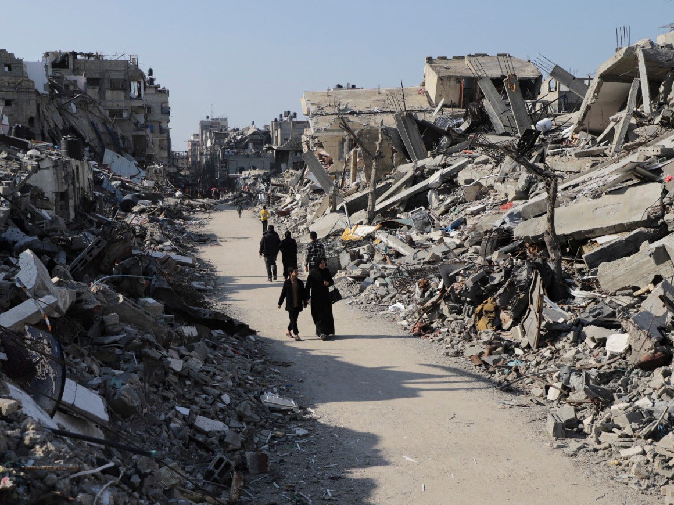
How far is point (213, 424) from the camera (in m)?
6.816
